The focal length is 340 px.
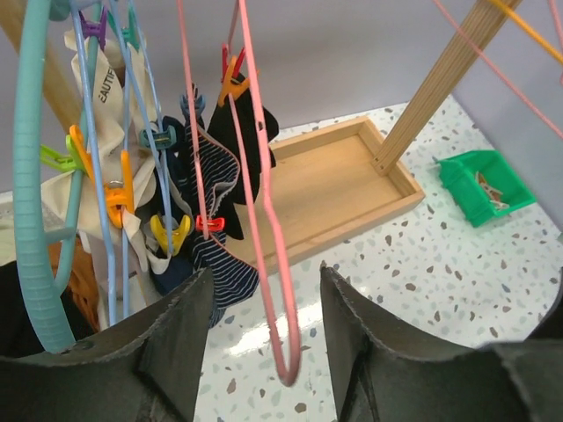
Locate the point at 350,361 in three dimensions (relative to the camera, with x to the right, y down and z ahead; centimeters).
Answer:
(1.5, 3.5, 8.0)

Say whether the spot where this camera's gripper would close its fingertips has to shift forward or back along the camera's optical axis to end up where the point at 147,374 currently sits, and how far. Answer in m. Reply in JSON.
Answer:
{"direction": "back", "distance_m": 0.079}

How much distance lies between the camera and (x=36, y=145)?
153mm

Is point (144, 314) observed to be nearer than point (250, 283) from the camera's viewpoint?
Yes

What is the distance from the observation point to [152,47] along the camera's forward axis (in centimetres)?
50.6

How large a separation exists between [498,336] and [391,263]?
23.9cm

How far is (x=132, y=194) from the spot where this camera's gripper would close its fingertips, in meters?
0.15

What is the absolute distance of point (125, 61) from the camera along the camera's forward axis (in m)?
0.34

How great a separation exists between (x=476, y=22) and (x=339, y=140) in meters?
0.38

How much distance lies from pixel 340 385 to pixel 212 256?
0.27 meters

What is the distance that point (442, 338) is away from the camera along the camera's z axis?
0.63 metres

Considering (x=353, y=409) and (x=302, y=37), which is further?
(x=302, y=37)

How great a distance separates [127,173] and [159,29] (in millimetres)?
355

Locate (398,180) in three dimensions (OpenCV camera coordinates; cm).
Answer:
(24.3, -7.3, 75.1)

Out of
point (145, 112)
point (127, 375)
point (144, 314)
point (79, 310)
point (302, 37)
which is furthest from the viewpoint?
point (302, 37)

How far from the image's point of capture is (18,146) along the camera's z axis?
0.490 feet

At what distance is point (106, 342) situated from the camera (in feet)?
0.24

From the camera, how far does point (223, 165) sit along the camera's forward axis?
391mm

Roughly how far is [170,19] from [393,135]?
452 millimetres

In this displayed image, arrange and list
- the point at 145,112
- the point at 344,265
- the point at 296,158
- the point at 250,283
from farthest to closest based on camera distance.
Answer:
the point at 296,158, the point at 344,265, the point at 250,283, the point at 145,112

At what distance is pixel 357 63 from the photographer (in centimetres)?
71.6

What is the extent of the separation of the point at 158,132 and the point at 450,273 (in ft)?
2.04

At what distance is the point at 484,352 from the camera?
0.03 m

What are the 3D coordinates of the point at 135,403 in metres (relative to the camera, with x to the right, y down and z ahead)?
(-0.029, 0.036, 0.065)

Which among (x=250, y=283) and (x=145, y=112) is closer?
(x=145, y=112)

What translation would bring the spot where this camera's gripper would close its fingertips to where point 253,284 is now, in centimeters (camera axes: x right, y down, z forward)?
(-2.9, 5.5, 23.9)

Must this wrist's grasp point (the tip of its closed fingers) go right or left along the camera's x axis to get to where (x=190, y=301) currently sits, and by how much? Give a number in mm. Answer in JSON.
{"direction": "left", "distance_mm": 22}
